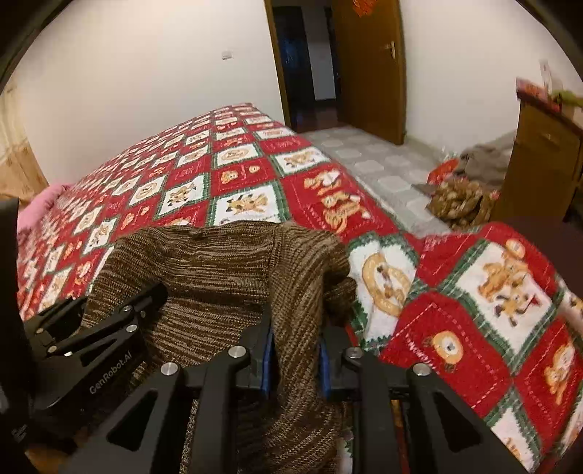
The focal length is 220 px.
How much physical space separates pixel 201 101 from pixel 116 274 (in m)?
2.129

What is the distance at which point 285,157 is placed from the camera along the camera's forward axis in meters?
0.343

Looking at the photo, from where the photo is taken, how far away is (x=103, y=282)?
4.82 inches

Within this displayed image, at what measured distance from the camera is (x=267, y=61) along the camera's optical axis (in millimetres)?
1553

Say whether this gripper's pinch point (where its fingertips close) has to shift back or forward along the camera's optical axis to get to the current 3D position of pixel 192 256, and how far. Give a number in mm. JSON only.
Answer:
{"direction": "forward", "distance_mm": 24}

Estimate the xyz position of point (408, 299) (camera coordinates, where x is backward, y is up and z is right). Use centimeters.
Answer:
(-13.8, -3.4, 7.9)

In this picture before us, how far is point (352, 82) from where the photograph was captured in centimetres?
187.8

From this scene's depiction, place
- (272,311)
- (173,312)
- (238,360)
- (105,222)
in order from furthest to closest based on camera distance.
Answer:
1. (105,222)
2. (173,312)
3. (272,311)
4. (238,360)

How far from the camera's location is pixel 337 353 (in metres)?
0.078

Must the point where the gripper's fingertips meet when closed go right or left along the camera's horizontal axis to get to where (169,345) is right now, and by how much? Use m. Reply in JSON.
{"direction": "left", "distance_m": 0.078}

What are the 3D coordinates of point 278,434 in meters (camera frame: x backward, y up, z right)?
(-0.068, -0.075, -0.006)

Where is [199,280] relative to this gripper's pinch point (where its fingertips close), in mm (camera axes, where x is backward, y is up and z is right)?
(-9, 17, -64)

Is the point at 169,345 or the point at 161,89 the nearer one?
the point at 169,345

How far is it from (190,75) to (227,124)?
158.3cm

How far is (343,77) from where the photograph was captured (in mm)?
1963

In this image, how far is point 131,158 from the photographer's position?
0.675 meters

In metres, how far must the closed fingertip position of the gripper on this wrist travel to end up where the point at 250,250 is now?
0.048

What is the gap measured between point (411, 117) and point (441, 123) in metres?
0.353

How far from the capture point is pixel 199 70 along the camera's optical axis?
1382mm

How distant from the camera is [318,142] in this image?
81.38 inches

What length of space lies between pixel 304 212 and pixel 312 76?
4055 millimetres

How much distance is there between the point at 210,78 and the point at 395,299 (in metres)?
2.238

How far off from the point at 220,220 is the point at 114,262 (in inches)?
5.12

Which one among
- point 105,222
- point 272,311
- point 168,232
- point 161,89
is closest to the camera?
point 272,311

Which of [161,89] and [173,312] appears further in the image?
[161,89]

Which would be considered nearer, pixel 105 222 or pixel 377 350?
pixel 377 350

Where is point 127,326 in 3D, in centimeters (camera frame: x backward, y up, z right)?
(-9.4, -4.2, -9.3)
